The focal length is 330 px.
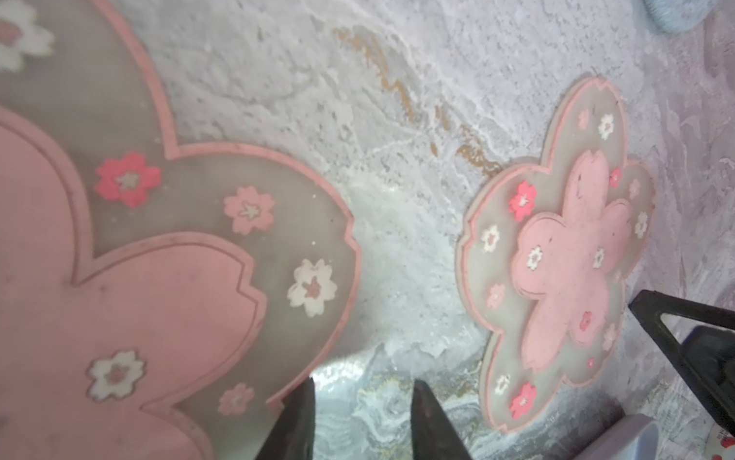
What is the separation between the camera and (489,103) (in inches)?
4.48

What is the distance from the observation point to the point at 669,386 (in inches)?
11.34

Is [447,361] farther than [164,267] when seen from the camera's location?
Yes

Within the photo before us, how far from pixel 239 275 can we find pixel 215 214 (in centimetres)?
1.5

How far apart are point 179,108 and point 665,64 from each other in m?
0.238

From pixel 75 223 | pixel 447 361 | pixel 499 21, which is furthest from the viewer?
pixel 447 361

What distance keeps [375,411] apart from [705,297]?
0.345 m

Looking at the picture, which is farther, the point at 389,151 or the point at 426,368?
the point at 426,368

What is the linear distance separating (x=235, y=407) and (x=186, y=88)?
7.4 centimetres

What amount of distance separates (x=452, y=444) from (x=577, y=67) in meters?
0.143

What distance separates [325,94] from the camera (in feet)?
0.274

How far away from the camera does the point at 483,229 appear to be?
122 mm

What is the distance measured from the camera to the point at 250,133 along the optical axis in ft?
0.248

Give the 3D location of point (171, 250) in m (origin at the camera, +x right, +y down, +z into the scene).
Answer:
(-0.043, 0.004, 0.072)

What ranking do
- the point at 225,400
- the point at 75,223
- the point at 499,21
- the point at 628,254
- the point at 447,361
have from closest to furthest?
1. the point at 75,223
2. the point at 225,400
3. the point at 499,21
4. the point at 447,361
5. the point at 628,254

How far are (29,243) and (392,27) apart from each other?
94 mm

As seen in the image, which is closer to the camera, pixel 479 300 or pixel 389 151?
pixel 389 151

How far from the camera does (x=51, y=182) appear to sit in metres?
0.060

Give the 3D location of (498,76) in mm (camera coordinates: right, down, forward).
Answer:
(46, -51, 114)

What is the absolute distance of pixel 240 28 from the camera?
0.230 feet

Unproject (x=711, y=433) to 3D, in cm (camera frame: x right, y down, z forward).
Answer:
(40.3, 22.1, 40.0)

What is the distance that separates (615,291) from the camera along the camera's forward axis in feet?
0.629

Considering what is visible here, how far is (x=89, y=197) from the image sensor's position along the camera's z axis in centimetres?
6.3
